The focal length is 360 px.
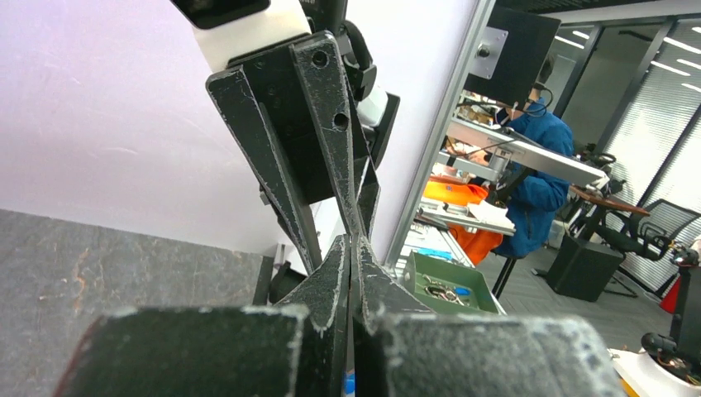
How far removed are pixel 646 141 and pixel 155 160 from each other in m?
4.808

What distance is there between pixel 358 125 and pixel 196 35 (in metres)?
0.097

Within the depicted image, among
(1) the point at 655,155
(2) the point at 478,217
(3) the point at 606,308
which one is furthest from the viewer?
(1) the point at 655,155

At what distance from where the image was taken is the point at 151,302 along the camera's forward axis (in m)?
0.620

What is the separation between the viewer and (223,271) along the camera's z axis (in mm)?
754

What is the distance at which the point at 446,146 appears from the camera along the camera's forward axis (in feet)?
3.259

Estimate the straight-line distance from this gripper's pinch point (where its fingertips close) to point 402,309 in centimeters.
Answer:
7.6

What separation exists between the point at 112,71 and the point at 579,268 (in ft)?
10.688

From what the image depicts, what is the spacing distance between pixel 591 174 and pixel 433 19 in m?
0.520

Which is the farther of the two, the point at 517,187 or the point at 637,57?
the point at 637,57

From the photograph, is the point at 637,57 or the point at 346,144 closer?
the point at 346,144

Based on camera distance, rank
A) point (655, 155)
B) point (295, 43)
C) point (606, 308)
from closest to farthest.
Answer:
point (295, 43) → point (606, 308) → point (655, 155)

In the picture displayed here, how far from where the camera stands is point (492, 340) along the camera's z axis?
0.032 metres

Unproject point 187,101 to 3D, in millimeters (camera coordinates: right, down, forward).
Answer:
(-354, -206, 745)

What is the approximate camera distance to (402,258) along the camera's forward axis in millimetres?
1005

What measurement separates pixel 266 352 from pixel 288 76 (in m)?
0.181

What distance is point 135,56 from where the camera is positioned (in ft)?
2.305

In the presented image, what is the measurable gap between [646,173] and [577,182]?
390.2 centimetres

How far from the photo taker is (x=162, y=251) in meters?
0.754

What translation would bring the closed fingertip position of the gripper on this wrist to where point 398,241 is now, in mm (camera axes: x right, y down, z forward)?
(110, 92, 775)

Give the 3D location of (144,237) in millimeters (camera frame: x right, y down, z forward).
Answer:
(-466, 85, 780)

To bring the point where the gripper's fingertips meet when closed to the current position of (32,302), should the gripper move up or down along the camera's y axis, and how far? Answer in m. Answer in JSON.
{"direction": "down", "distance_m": 0.143}

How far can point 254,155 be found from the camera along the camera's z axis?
188 mm

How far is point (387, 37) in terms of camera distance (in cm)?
73.5

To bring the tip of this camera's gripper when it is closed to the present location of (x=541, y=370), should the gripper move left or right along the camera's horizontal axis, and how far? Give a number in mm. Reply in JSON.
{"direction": "right", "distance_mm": 17}

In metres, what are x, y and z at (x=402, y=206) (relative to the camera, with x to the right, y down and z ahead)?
(0.117, 0.018, 0.893)

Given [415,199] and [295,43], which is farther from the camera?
[415,199]
